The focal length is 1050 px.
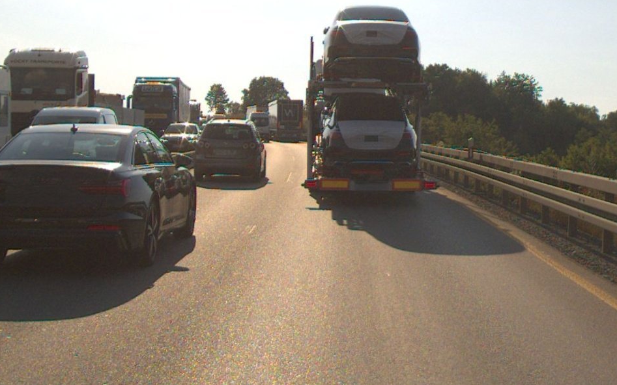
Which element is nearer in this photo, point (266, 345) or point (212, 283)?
point (266, 345)

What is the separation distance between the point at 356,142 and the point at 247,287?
9887 mm

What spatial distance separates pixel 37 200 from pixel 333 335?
11.6 ft

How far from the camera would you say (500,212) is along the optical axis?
60.6 ft

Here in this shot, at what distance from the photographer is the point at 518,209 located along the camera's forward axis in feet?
63.1

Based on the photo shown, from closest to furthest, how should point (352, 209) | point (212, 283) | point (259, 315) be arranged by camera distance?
point (259, 315)
point (212, 283)
point (352, 209)

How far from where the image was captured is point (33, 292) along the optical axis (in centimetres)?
958

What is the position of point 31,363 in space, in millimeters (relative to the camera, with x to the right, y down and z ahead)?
(-1726, 1015, 6833)

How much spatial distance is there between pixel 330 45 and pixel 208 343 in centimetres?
1273

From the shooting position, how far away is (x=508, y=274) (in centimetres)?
1079

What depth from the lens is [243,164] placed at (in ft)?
87.7

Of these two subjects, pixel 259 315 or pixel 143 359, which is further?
pixel 259 315

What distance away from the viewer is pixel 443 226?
1582cm

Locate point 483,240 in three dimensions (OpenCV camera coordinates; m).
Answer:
(2.32, 0.61, 13.89)

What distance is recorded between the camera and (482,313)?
867 centimetres

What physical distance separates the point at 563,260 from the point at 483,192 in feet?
39.9

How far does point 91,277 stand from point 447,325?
398 centimetres

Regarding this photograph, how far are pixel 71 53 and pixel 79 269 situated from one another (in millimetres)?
25857

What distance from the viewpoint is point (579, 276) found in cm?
1072

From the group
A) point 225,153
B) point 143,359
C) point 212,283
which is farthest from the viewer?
point 225,153

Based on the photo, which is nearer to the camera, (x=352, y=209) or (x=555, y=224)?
(x=555, y=224)

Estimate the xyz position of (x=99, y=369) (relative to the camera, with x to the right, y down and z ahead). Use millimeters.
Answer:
(-1282, 1039, 6699)

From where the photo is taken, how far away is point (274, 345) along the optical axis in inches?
289
